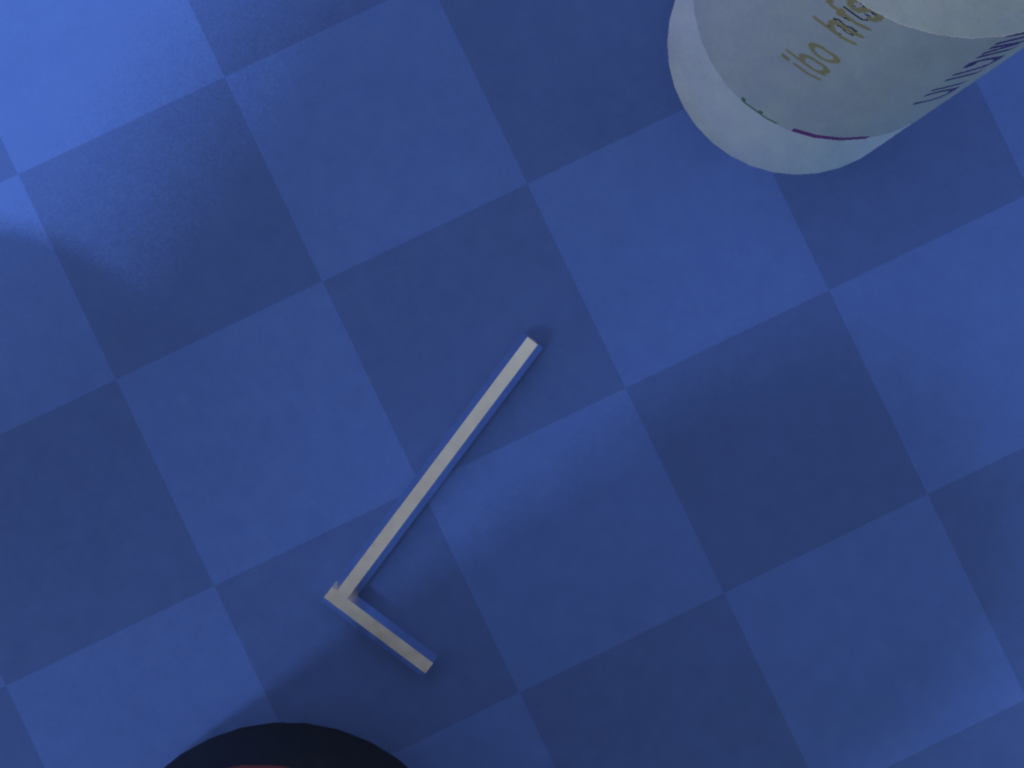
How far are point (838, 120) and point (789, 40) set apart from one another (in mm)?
33

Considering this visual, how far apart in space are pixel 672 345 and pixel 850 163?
0.06 meters

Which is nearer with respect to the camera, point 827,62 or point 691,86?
point 827,62

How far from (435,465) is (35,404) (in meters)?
0.09

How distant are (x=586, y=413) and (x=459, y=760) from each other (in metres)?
0.08

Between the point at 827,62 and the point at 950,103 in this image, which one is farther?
the point at 950,103

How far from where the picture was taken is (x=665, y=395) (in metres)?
0.31

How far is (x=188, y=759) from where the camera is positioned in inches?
11.34

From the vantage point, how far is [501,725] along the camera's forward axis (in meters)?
0.31

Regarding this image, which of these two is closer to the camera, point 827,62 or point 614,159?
point 827,62

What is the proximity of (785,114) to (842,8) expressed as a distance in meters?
0.06

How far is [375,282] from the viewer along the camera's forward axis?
12.33 inches

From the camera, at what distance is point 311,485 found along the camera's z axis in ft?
1.02

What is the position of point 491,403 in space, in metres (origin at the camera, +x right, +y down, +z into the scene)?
(-0.005, 0.004, 0.308)

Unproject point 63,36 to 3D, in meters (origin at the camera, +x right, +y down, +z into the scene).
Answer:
(-0.103, -0.079, 0.313)

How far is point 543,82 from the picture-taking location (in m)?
0.32

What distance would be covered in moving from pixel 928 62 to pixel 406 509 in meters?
0.15

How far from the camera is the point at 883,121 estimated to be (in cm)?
25.8

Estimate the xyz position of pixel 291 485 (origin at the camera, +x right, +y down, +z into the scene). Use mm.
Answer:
(-50, 23, 312)

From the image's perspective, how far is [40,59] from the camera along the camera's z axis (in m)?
0.31

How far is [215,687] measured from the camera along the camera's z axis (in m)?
0.31
